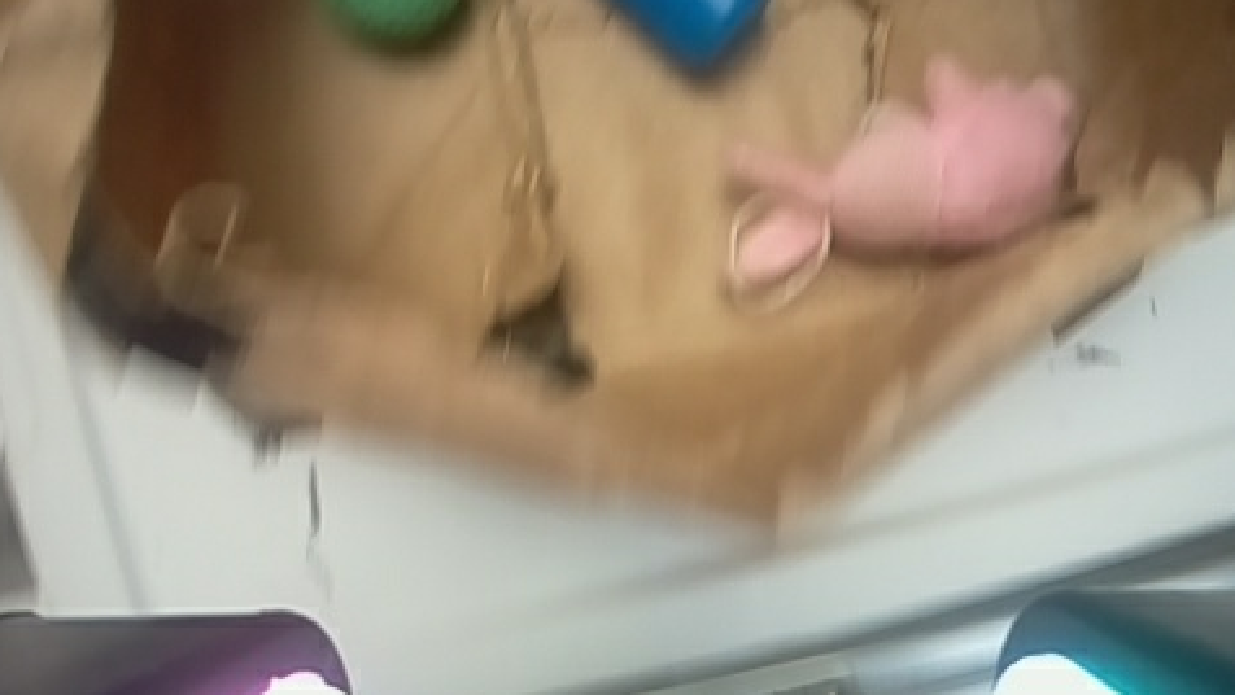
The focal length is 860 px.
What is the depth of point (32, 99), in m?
0.127
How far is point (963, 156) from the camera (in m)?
0.233
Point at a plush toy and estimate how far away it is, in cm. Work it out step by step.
Pixel: (956, 177)
Opposite edges: (739, 213), (1075, 121)
Apparent span = √((1075 − 739)² + (213 − 121)²) = 348 px
Physical span ≈ 10.1 cm
Distance from the camera = focal length × physical span / apparent span = 860 × 10.1 / 348 = 25.0 cm
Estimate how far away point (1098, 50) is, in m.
0.257
